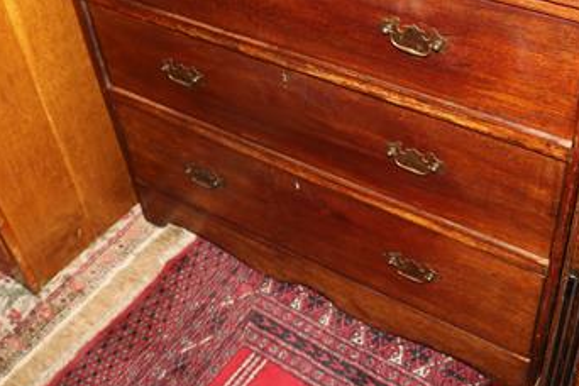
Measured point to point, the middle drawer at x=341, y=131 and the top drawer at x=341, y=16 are 0.24 metres apart.
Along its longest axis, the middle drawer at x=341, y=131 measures 0.84 metres.
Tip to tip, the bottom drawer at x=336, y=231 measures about 0.85 metres.
